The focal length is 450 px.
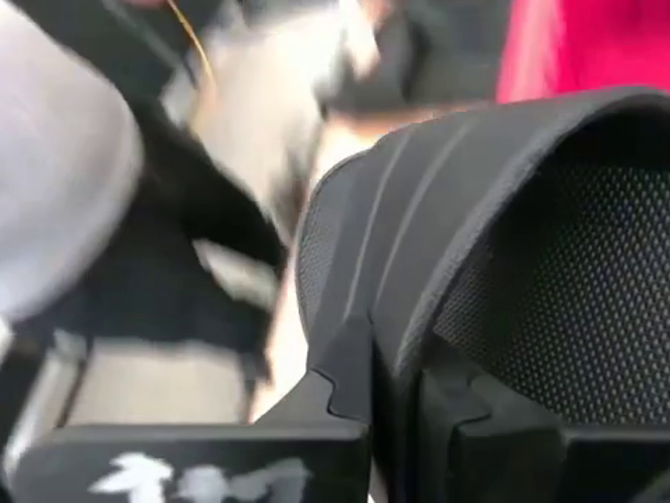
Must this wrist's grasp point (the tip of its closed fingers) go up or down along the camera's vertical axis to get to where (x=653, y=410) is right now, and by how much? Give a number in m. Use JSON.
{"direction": "down", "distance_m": 0.025}

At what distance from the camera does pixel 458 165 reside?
98 mm

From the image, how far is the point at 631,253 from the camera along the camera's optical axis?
0.426ft

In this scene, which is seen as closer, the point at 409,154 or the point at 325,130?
the point at 409,154

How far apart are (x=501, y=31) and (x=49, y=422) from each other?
2.234 metres

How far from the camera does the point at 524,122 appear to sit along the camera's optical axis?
0.296 ft

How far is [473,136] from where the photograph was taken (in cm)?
10.1

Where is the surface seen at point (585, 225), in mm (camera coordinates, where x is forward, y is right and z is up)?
(137, 77, 8)

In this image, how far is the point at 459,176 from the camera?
3.73 inches

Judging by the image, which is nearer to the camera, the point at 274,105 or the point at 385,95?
the point at 385,95

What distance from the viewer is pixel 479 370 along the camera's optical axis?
73mm

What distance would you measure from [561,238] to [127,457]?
138 mm

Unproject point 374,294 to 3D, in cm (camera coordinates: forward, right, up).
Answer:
(10.4, 0.9, -1.0)

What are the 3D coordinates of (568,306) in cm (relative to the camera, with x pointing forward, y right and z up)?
(13.6, 7.1, -1.7)

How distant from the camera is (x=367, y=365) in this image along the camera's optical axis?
75mm

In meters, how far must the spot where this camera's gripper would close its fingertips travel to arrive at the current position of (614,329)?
0.074

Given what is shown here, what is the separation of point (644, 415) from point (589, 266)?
0.143 feet

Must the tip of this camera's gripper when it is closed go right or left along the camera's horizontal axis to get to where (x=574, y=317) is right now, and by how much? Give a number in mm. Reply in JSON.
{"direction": "right", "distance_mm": 62}

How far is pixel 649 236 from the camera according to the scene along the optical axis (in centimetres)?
12.9

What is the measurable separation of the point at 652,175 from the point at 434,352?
0.098 meters

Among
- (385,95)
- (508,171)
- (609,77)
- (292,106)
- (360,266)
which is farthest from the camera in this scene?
(292,106)

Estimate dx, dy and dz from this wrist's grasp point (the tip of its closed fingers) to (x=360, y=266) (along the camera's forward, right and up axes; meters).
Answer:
(0.009, -0.003, 0.015)

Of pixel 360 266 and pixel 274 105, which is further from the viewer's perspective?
pixel 274 105

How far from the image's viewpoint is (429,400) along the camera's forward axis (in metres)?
0.068

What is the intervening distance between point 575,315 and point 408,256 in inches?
2.75

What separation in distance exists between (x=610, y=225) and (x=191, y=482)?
0.139 m

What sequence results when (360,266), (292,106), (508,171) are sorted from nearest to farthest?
(508,171) → (360,266) → (292,106)
